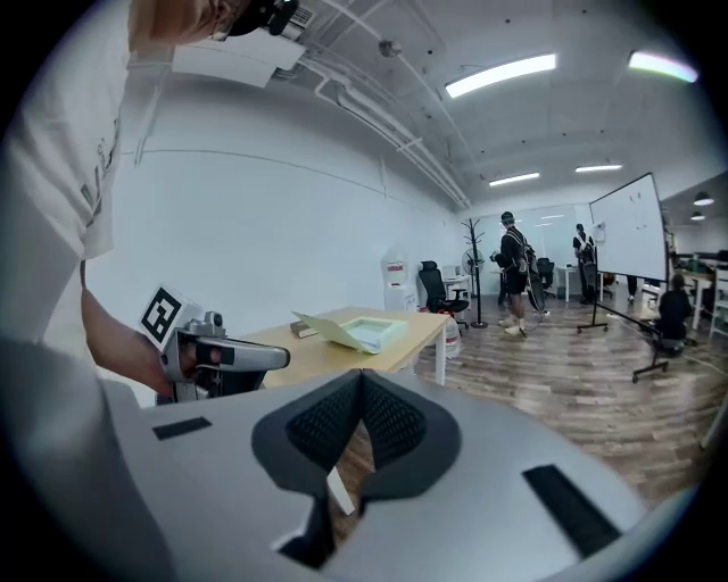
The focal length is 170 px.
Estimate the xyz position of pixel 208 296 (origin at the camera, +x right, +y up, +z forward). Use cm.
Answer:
(-101.1, -5.8, 88.2)

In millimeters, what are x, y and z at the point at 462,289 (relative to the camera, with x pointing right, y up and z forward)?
(1580, -35, 2584)

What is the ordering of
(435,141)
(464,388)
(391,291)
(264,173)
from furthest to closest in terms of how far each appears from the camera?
(435,141), (391,291), (464,388), (264,173)

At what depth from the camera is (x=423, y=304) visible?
2.890 m

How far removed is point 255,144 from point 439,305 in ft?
9.280

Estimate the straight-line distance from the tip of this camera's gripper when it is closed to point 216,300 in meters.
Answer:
1.264

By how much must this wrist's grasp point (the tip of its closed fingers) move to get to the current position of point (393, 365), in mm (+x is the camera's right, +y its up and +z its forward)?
(105, -225, 467)

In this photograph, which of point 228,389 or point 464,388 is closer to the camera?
point 228,389

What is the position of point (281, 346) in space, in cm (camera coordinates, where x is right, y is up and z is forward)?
(-44.7, -31.5, 83.7)

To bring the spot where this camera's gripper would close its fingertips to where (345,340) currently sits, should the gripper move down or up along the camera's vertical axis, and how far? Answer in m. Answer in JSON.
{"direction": "down", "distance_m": 0.157}

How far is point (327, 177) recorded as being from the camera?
61.94 inches

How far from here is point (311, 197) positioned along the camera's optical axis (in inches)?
57.01

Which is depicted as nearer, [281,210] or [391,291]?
[281,210]

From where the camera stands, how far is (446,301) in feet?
8.089

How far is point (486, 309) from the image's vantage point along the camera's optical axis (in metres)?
3.275

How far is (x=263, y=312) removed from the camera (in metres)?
1.148

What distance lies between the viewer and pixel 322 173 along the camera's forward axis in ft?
5.029

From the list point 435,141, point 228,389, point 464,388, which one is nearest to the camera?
point 228,389

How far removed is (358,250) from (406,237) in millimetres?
1095

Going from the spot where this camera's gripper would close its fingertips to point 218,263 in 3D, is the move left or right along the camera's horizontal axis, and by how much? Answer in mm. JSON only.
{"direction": "left", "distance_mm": 966}

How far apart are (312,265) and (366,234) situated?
0.817 m

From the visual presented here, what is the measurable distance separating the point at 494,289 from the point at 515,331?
9.255ft

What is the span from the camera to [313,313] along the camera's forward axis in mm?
1447

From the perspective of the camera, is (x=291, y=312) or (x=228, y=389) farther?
(x=291, y=312)

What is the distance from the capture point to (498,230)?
3940 millimetres

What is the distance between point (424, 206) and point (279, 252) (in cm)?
302.4

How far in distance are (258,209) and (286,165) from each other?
20.44 inches
